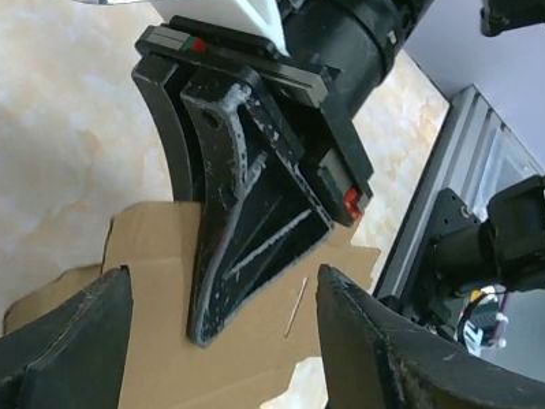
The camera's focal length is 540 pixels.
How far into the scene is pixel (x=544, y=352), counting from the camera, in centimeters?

Around 65.3 centimeters.

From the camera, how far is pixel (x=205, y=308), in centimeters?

Around 21.8 centimeters.

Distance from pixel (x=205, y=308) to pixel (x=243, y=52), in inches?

Around 4.1 inches.

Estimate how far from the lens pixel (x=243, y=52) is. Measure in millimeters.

Around 179 millimeters.

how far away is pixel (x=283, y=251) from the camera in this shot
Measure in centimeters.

Around 23.7 centimeters.

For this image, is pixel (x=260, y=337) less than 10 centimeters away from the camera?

No.

